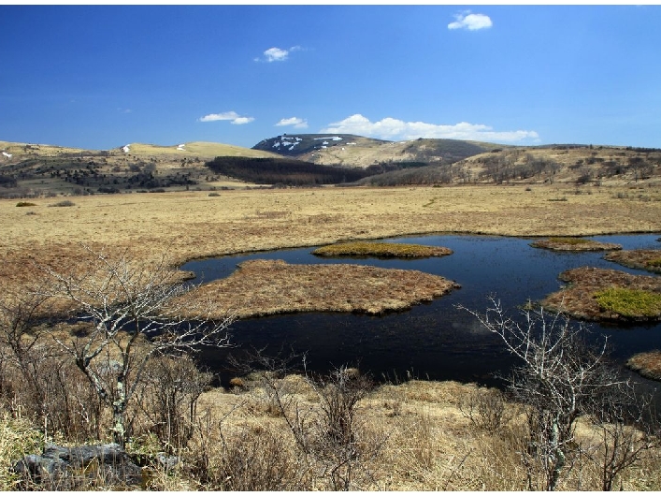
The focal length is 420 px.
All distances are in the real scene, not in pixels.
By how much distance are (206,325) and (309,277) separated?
901 cm

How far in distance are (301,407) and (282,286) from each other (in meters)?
13.6

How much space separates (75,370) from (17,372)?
1200 mm

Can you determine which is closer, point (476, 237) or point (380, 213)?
point (476, 237)

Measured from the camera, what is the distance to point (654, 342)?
16747 millimetres

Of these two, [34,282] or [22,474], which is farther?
[34,282]

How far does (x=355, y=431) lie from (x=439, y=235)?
37.8m

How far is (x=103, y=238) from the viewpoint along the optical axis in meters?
41.5

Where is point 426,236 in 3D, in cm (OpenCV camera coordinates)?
(994, -119, 4322)

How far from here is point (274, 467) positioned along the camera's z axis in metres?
6.29

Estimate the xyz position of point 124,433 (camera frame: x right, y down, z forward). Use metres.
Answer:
(-3.36, 3.03, 6.71)

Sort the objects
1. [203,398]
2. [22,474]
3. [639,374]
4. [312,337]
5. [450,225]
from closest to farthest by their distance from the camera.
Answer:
[22,474] < [203,398] < [639,374] < [312,337] < [450,225]

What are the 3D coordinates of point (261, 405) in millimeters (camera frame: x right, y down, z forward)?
(-1911, 4351, 11433)

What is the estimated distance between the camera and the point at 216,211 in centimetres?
6453

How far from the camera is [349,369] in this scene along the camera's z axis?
582 inches

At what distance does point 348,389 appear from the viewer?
30.0 feet

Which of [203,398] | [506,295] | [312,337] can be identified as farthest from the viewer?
[506,295]

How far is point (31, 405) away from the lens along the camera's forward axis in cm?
764

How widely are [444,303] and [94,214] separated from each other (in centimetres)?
5817

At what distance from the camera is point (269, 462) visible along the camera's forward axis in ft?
20.1

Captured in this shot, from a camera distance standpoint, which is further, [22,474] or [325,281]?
[325,281]

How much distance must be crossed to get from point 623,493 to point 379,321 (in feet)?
49.7

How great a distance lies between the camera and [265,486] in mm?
5608
